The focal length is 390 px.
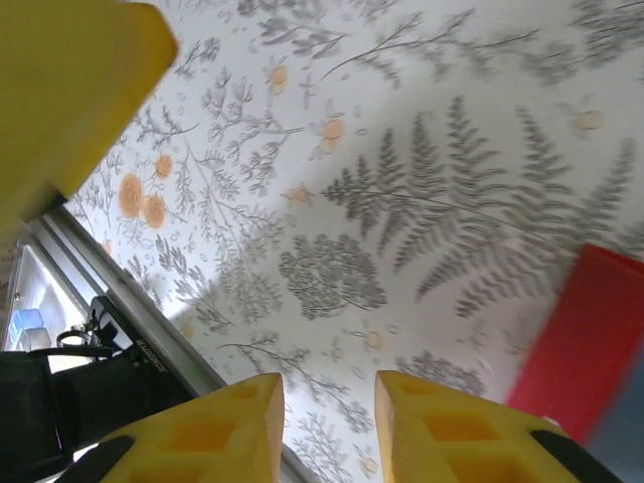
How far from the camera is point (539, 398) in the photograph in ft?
0.534

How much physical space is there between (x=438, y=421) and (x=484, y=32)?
17.8 centimetres

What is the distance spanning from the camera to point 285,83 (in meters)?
0.249

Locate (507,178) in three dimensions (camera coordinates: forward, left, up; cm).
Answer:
(17.7, -8.3, 2.8)

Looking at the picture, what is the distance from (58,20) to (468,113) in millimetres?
162

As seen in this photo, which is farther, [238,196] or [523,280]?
[238,196]

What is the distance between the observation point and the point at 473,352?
187 millimetres

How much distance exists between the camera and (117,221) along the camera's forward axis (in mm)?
369

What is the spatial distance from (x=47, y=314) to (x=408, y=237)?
1.489ft

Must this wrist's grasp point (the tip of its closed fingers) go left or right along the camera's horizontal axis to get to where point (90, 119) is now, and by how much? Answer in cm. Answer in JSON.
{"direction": "left", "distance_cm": 7.0}

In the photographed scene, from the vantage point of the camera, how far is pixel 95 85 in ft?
0.363

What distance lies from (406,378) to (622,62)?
156mm

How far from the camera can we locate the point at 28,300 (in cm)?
48.6

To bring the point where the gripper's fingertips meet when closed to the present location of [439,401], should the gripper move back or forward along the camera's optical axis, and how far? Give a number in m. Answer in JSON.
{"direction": "back", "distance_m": 0.020}

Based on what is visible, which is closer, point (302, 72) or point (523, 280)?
point (523, 280)

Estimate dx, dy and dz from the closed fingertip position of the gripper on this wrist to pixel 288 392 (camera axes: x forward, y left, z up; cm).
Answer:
(16.1, 2.5, -6.3)

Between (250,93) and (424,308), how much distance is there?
0.182 m

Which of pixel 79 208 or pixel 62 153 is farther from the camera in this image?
pixel 79 208

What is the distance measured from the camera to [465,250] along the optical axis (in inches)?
7.42

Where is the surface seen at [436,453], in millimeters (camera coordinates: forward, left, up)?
(58, -17, -32)

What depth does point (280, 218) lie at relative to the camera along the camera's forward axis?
10.01 inches

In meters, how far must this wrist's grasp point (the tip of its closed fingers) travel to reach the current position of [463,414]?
0.033

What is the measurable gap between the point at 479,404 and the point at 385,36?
195 mm

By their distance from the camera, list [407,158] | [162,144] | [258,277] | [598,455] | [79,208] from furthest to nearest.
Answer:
[79,208] > [162,144] > [258,277] > [407,158] > [598,455]

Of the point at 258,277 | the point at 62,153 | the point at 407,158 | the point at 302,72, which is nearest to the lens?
the point at 62,153

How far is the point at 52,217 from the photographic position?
0.450 metres

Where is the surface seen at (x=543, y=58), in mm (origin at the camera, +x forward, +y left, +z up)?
(167, -94, 79)
